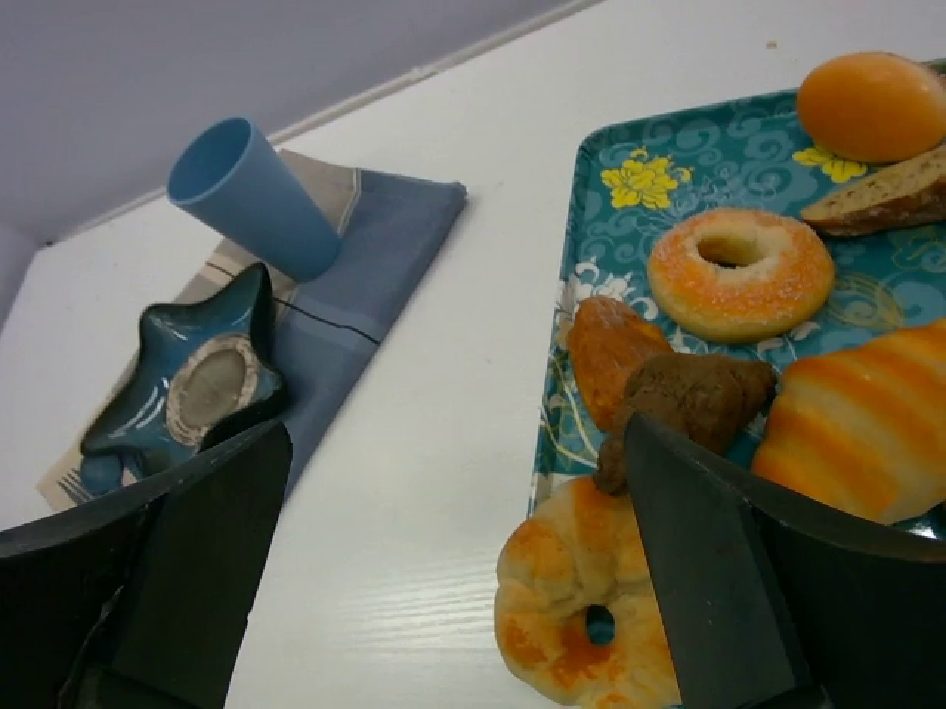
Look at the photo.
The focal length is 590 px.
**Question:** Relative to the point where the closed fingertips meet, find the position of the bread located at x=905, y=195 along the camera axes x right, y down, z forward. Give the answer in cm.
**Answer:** [22.5, -10.3, 14.6]

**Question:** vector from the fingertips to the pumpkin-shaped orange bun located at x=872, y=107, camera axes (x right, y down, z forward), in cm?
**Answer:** [22.6, -15.9, 17.2]

